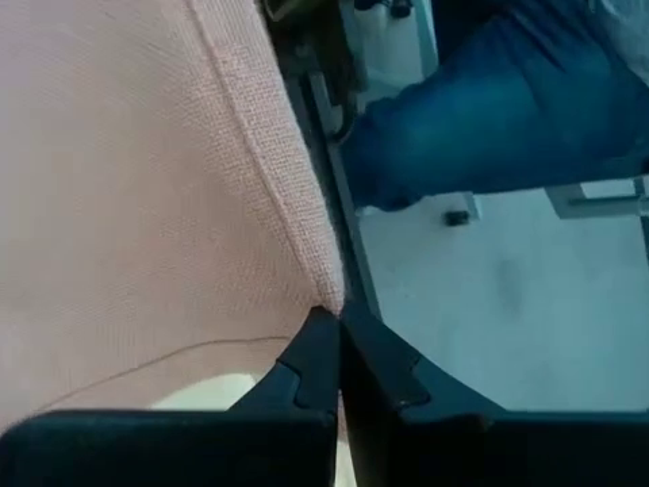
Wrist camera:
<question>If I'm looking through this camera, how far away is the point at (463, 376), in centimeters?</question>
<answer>135.1 centimeters</answer>
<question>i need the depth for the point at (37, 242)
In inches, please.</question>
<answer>5.7 inches</answer>
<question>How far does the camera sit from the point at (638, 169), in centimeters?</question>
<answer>75.5 centimeters</answer>
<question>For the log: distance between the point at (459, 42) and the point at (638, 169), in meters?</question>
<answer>0.363 meters</answer>
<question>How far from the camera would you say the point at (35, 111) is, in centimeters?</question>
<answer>14.3 centimeters</answer>
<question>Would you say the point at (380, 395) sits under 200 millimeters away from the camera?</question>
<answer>yes</answer>
